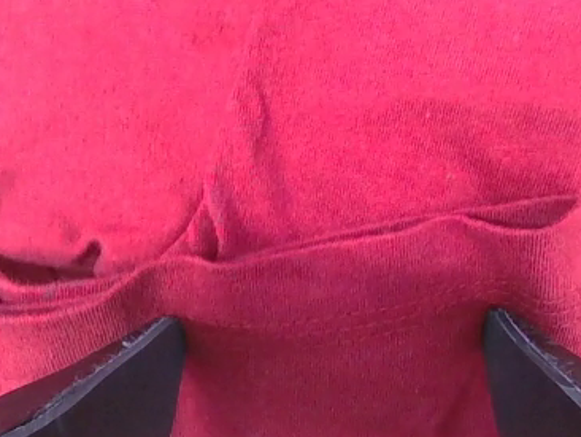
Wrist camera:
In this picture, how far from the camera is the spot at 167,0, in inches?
5.9

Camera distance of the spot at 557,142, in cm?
13.2

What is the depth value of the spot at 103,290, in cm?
15.5

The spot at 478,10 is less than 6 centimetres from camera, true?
no

